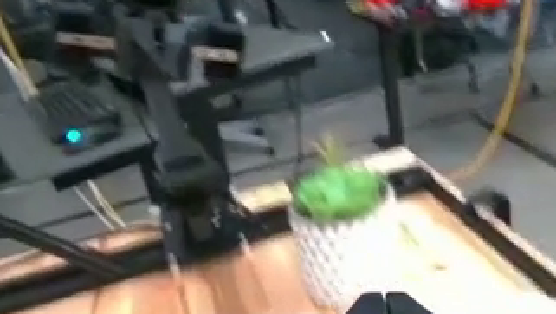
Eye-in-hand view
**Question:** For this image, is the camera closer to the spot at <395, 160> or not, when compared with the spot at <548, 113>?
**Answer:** Yes

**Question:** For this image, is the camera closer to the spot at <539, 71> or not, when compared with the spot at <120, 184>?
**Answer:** No

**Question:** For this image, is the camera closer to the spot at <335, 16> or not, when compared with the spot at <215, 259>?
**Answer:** No

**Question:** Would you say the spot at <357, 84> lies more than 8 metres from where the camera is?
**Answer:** No

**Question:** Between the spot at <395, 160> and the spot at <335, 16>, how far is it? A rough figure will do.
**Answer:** 3.2 metres

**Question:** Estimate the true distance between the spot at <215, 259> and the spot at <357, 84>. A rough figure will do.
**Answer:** 3.7 metres

